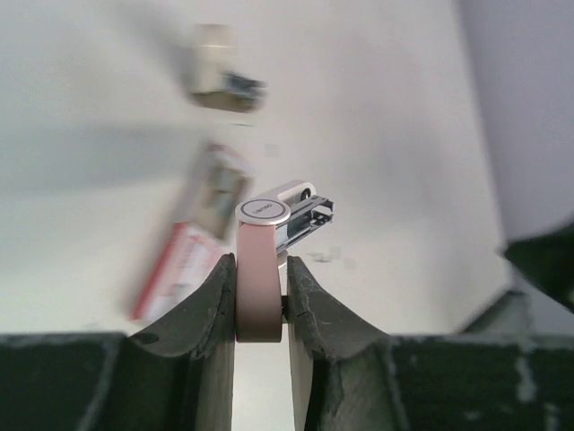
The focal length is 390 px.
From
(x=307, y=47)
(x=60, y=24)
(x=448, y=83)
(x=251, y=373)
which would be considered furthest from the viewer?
(x=448, y=83)

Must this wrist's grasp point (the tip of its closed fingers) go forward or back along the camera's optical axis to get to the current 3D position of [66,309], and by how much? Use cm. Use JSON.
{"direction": "forward", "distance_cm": 5.2}

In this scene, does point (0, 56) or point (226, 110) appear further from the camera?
point (226, 110)

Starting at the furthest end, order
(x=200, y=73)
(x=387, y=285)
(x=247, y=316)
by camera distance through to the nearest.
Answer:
1. (x=387, y=285)
2. (x=200, y=73)
3. (x=247, y=316)

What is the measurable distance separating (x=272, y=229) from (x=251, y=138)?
0.536 ft

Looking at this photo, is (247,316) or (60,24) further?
(60,24)

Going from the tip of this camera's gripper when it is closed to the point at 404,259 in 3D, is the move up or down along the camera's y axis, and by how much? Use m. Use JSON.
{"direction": "down", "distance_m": 0.031}

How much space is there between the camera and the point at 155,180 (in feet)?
0.808

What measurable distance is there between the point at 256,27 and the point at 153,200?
182 millimetres

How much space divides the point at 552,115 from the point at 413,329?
51.7 centimetres

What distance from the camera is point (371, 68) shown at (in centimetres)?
44.9

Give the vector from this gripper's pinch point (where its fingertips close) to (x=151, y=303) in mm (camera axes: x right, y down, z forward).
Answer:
(-73, 34, 81)

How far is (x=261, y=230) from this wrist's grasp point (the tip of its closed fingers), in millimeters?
17

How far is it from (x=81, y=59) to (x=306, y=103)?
197mm

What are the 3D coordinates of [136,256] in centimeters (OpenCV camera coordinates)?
(-9.2, 2.5, 23.2)

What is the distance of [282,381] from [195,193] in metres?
0.160

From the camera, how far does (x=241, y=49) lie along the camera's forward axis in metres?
0.313

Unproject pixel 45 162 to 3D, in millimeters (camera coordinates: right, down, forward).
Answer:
(-131, -29, 202)

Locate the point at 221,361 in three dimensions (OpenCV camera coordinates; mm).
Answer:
(-17, 36, 95)

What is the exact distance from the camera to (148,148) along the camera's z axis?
246mm

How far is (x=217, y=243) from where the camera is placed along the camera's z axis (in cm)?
25.9

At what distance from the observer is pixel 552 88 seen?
69.6 cm

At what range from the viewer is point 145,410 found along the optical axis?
45 mm

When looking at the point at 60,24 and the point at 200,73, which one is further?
the point at 200,73

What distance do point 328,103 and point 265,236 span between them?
0.263 metres

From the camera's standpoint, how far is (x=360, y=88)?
0.428 metres

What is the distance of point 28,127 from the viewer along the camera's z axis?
199 millimetres
